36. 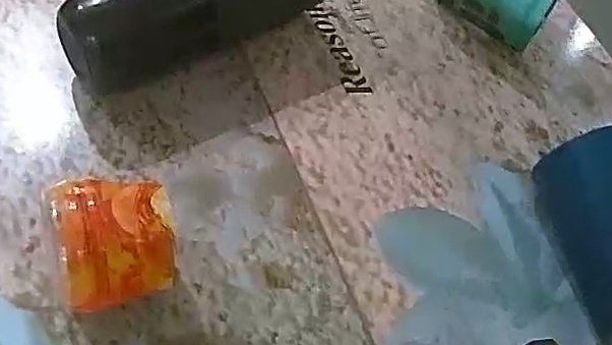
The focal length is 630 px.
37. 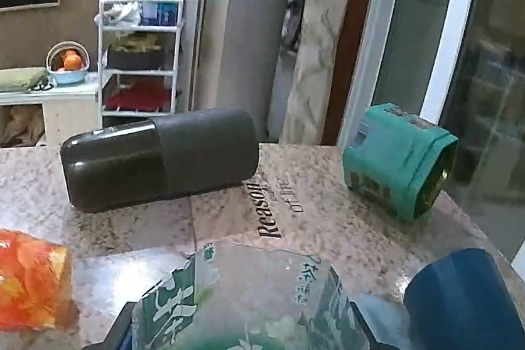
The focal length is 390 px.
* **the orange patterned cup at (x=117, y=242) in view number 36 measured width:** 5 centimeters.
